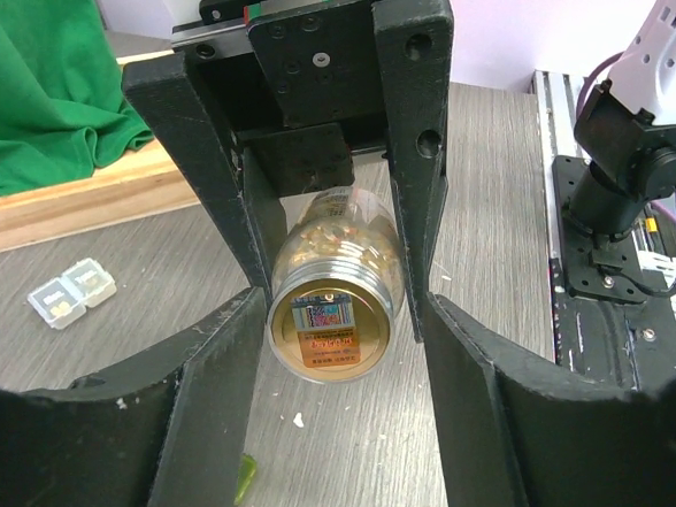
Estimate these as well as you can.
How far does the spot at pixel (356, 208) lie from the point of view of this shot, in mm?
approx. 183 mm
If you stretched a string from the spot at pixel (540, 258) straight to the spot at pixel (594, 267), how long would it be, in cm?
approx. 4.8 cm
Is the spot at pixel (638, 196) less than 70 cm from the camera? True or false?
true
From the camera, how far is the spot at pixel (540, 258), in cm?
approx. 43.5 cm
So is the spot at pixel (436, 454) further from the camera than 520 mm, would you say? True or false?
false
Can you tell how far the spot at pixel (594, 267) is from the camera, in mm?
approx. 415 mm
